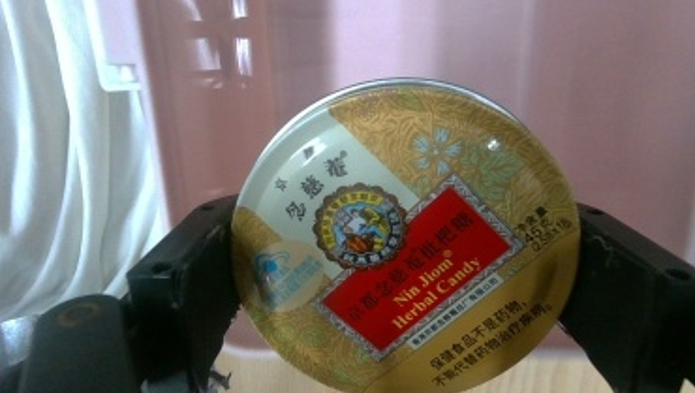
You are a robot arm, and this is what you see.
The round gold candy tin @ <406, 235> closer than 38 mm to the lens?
no
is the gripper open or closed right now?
closed around an object
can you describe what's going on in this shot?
a round, mostly gold tin of nin jiom herbal candy is held up close to the camera between two black gripper fingers. behind it is a pink plastic container, with some white fabric hanging on the left.
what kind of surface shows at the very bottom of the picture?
a light wood-look surface
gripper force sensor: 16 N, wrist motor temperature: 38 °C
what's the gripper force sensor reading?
the gripper force sensor reads 16 N.
